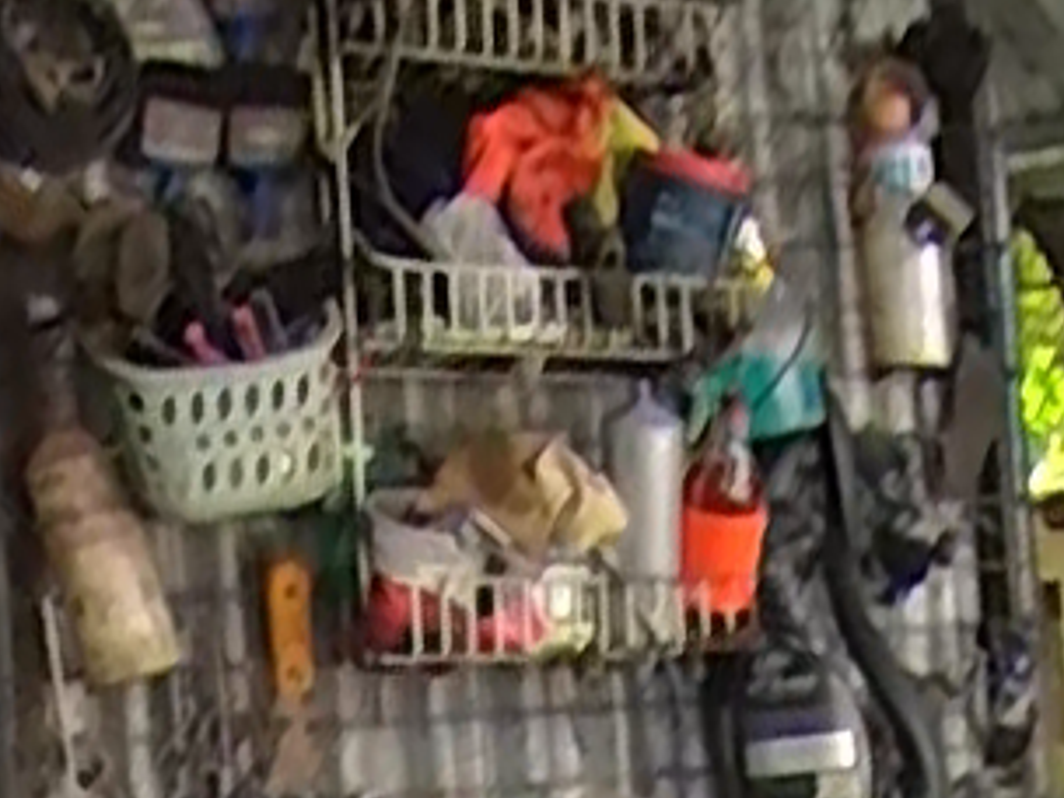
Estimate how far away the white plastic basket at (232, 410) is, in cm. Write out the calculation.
Edge pixels: (116, 440), (341, 408)
Real span ≈ 15.3 cm
Span in the image = √((341 − 116)² + (440 − 408)²) = 227 px
Focal length ≈ 2100 px
Distance = focal length × real span / span in the image = 2100 × 15.3 / 227 = 141.5 cm
